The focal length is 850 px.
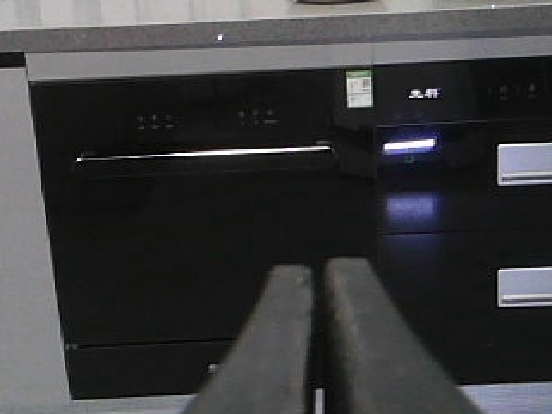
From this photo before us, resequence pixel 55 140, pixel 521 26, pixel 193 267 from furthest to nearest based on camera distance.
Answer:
pixel 193 267
pixel 55 140
pixel 521 26

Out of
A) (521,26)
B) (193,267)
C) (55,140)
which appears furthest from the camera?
(193,267)

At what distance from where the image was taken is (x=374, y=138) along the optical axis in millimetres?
1424

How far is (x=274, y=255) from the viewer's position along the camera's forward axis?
1513 mm

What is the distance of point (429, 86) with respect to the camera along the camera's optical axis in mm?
1380

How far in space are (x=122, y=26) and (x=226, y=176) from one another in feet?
0.988

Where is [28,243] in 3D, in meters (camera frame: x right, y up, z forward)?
(-0.420, -0.059, 1.504)

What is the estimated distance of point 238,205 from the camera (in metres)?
1.479

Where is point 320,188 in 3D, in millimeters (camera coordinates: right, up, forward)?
(76, 32, 1461)

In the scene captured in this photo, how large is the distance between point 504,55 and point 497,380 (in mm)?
604

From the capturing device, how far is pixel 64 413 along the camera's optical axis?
164.1cm

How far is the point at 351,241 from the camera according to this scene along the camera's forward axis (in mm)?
1492

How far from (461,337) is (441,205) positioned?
0.844 ft

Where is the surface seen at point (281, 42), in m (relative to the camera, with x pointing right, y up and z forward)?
(0.008, 0.266, 1.368)

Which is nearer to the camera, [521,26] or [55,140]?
[521,26]

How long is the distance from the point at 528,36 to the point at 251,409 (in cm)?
136.8

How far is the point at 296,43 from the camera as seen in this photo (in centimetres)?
136.6

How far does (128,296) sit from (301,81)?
489 millimetres

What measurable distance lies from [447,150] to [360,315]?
4.450 ft

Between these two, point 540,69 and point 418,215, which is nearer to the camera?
point 540,69

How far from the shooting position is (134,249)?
1.501 metres

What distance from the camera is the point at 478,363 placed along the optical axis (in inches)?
62.06

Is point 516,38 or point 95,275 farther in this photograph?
point 95,275
